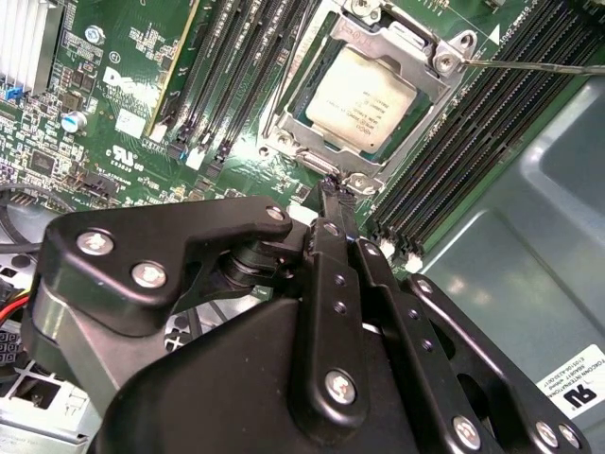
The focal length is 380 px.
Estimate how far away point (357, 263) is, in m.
0.119
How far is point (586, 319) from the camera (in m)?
0.135
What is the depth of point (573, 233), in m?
0.154
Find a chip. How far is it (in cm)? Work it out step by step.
Pixel: (41, 163)
Endpoints: (30, 159), (53, 167)
Apparent size = √((53 - 30)² + (167 - 159)²) = 24 px
Real size ≈ 1.3 cm
Distance = focal length · real size / apparent size = 380 · 1.3 / 24 = 20.6 cm
